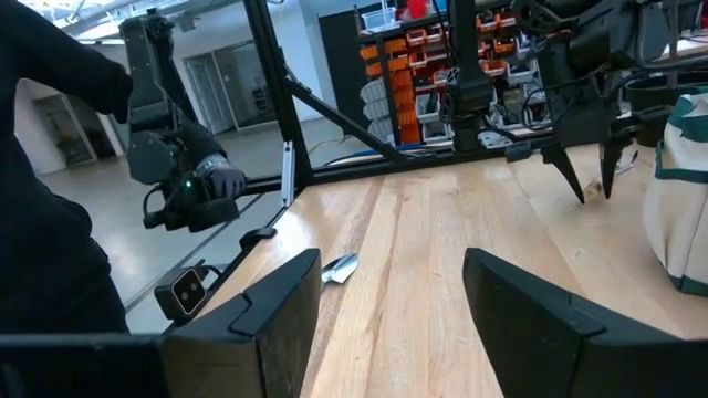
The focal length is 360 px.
1. Does the camera see the surface at (x=618, y=238) from a shorter distance than the surface at (x=572, y=310)?
No
2. Where along the depth axis is the surface at (x=397, y=135), counting from the camera (meters)? Use a full sentence.
From the look of it, the surface at (x=397, y=135) is 2.872 m from the camera.
3. the depth at the surface at (x=226, y=111) (meters)? Use a full sentence.
From the lens, the surface at (x=226, y=111) is about 4.702 m away.
